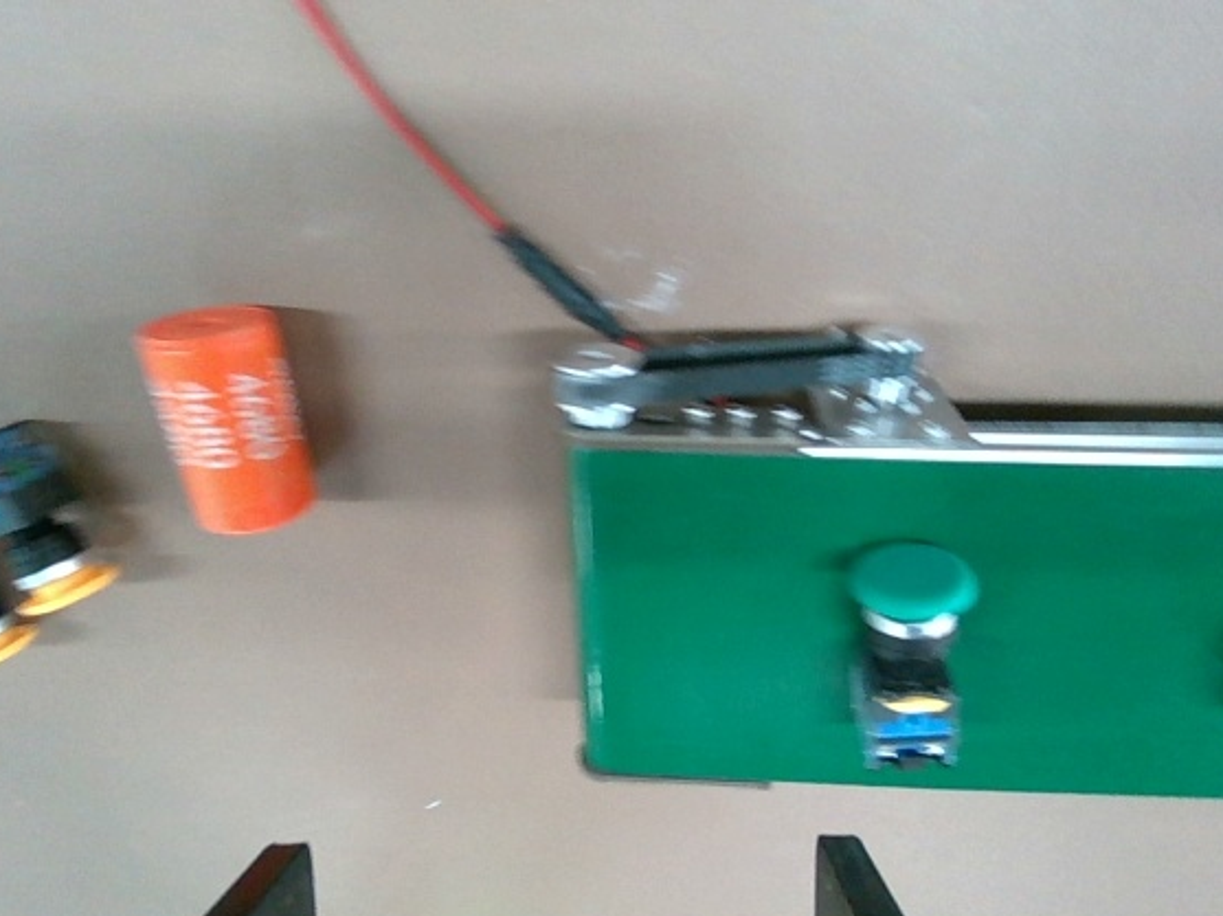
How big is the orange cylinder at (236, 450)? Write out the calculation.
Actual size ~ 8.6 cm
Edge pixels: (201, 310), (256, 530)
Size in the image = sqrt((256 - 201)**2 + (530 - 310)**2) = 227 px
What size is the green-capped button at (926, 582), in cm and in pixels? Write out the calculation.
Actual size ~ 4.2 cm
Edge pixels: (850, 582), (975, 582)
Size in the image = 975 - 850 = 125 px
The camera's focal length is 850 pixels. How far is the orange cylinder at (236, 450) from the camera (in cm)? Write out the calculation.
Distance from the camera = focal length * actual size / size in the image = 850 * 8.6 / 227 = 32.2 cm
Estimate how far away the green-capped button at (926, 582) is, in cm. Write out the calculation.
Distance from the camera = focal length * actual size / size in the image = 850 * 4.2 / 125 = 28.6 cm
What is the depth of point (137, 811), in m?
0.49
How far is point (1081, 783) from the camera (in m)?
0.34
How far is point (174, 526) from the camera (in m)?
0.39
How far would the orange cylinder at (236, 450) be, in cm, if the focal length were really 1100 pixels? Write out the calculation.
Distance from the camera = focal length * actual size / size in the image = 1100 * 8.6 / 227 = 41.7 cm
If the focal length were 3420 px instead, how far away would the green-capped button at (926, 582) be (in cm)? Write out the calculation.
Distance from the camera = focal length * actual size / size in the image = 3420 * 4.2 / 125 = 114.9 cm
